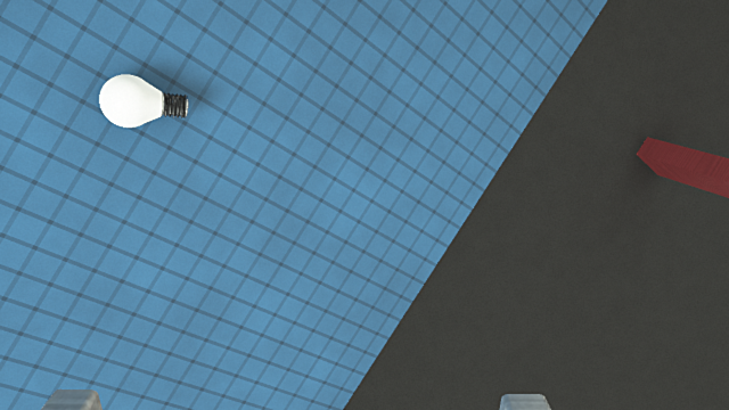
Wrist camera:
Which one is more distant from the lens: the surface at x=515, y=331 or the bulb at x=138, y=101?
The surface at x=515, y=331.
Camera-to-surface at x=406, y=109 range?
41.3 cm.
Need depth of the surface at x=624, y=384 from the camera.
213.5 cm.
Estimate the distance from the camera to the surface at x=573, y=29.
45.2 cm.
